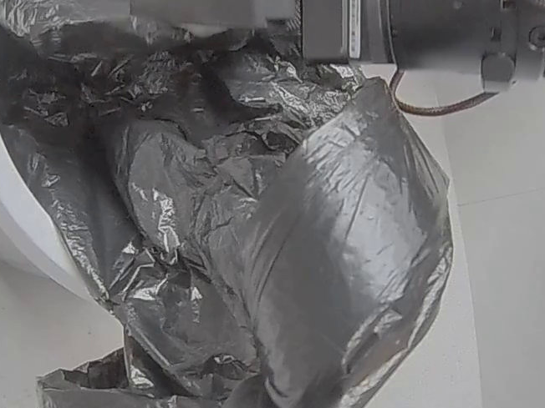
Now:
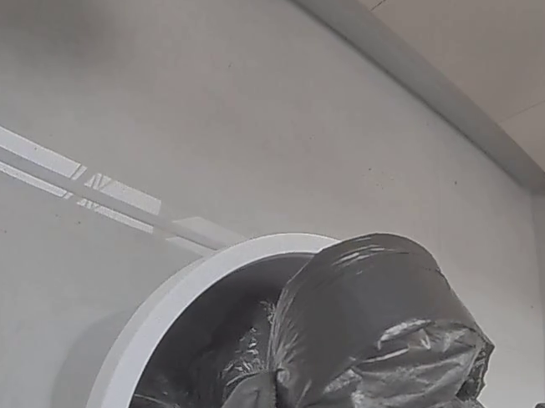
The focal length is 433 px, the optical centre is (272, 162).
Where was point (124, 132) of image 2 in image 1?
out of view
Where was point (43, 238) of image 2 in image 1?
out of view
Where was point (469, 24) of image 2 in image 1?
out of view
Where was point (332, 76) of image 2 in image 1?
out of view
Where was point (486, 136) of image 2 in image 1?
out of view
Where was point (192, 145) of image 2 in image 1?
out of view
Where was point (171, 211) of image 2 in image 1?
out of view
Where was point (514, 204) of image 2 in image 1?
out of view
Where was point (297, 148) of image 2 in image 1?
out of view
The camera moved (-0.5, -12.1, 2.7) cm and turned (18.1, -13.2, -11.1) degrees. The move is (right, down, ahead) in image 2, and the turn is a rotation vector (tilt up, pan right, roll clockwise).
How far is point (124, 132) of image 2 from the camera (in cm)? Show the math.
In image 1: out of view, so can't triangulate
Estimated depth ≈ 45.5 cm
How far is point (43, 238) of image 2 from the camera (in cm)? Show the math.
In image 1: out of view, so can't triangulate
Estimated depth ≈ 36.7 cm
